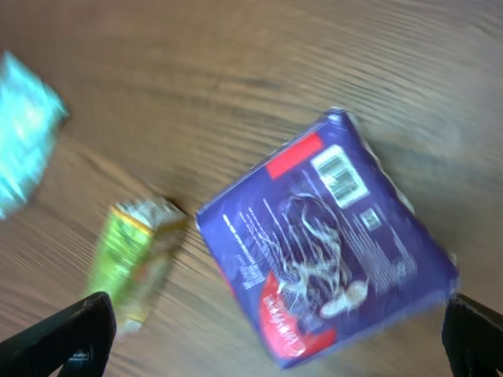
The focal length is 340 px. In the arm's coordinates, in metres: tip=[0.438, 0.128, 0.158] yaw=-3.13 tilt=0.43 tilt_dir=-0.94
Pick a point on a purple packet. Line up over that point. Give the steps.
Purple packet: at (334, 263)
Going straight down, the gripper lands at: (324, 234)
Offset right in the image ≈ 0.007 m
Offset up in the image ≈ -0.016 m
Image right, in the arm's axes = (cos(yaw), sin(yaw)) = (cos(-3.13), sin(-3.13)) = (-1.000, -0.012)
Image up, in the arm's axes = (-sin(yaw), cos(yaw)) = (0.012, -1.000)
Move = offset right × image right + offset up × image up = 0.007 × (-1.000, -0.012) + (-0.016) × (0.012, -1.000) = (-0.007, 0.016) m
New position = tip + move = (0.438, 0.128) + (-0.007, 0.016) = (0.431, 0.144) m
Length of the move = √((-0.007)² + 0.016²) = 0.017 m
Lined up to begin with (within 0.02 m)? 0.017 < 0.02, so yes
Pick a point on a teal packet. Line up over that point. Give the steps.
Teal packet: at (3, 136)
Going straight down, the gripper lands at: (324, 234)
Offset right in the image ≈ -0.312 m
Offset up in the image ≈ 0.062 m
Image right, in the arm's axes = (cos(yaw), sin(yaw)) = (cos(-3.13), sin(-3.13)) = (-1.000, -0.012)
Image up, in the arm's axes = (-sin(yaw), cos(yaw)) = (0.012, -1.000)
Move = offset right × image right + offset up × image up = -0.312 × (-1.000, -0.012) + 0.062 × (0.012, -1.000) = (0.313, -0.058) m
New position = tip + move = (0.438, 0.128) + (0.313, -0.058) = (0.751, 0.070) m
Length of the move = √(0.313² + (-0.058)²) = 0.318 m
Lined up to begin with (within 0.02 m)? 0.318 ≥ 0.02, so no
